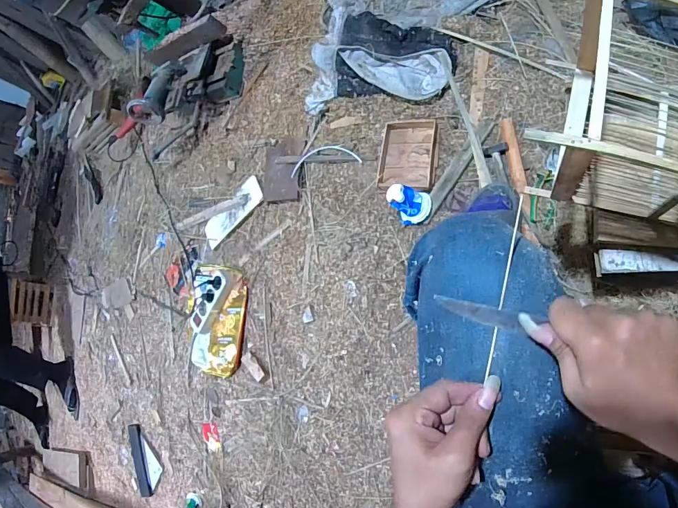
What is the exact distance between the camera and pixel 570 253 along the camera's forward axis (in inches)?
27.42

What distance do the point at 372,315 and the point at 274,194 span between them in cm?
39.2

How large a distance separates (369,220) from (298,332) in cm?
30.8

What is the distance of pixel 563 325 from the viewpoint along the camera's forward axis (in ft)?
0.861

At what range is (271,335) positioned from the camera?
103.7cm

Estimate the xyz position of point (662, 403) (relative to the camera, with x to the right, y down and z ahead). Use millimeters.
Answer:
(213, 97, 211)

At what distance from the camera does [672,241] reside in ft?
1.481

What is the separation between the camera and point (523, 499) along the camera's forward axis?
11.89 inches

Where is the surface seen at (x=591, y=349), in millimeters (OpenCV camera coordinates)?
(162, 60, 236)

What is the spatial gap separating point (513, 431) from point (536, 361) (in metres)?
0.062

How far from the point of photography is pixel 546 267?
12.64 inches

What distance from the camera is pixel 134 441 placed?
1.312 m

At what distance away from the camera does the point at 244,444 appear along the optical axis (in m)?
1.041

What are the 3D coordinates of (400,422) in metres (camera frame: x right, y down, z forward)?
(0.042, 0.124, 0.297)

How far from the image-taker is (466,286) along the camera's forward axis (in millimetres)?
322
